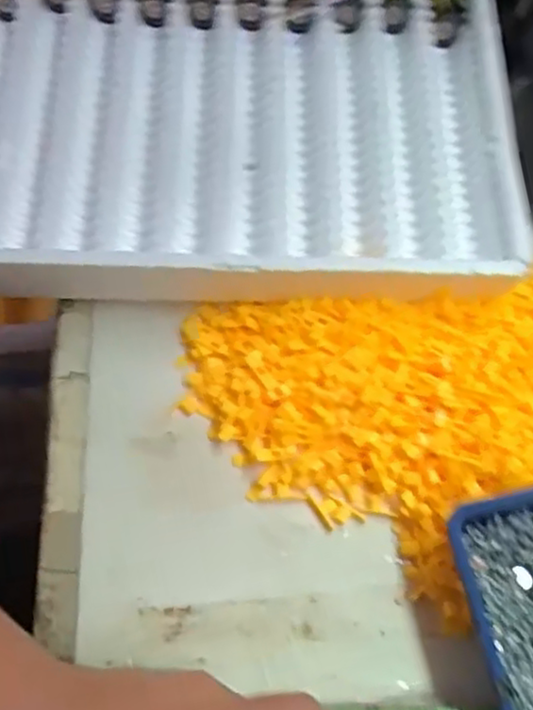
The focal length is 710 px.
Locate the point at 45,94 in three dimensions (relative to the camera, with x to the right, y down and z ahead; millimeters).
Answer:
(-141, -162, 475)

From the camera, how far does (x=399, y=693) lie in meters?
0.341

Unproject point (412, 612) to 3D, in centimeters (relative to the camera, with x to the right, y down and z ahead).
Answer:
(7.7, 13.7, 35.7)

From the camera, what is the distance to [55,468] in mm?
386

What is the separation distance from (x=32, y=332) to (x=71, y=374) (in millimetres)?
187

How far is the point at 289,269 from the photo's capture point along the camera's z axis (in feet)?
1.283

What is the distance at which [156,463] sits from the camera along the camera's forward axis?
0.390 metres

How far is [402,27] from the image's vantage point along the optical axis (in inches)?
20.05

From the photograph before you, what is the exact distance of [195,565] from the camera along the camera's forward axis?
0.370 m

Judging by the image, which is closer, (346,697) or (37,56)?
(346,697)

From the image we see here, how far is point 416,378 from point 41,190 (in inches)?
9.98

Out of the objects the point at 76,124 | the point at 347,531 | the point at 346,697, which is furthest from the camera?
the point at 76,124

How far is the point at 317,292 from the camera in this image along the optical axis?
15.98 inches

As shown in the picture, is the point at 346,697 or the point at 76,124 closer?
the point at 346,697

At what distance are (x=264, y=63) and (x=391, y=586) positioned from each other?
0.347 meters

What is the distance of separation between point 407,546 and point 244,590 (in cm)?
9.0

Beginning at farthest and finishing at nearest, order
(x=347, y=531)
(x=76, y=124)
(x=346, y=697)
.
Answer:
(x=76, y=124)
(x=347, y=531)
(x=346, y=697)

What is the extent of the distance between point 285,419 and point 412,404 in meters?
0.070

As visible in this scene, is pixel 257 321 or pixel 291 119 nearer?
pixel 257 321

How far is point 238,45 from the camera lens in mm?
503

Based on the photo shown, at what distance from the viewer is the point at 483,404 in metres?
0.376

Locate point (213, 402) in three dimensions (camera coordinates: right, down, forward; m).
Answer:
(-0.030, 0.029, 0.401)

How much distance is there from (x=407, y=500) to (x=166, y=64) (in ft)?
1.060
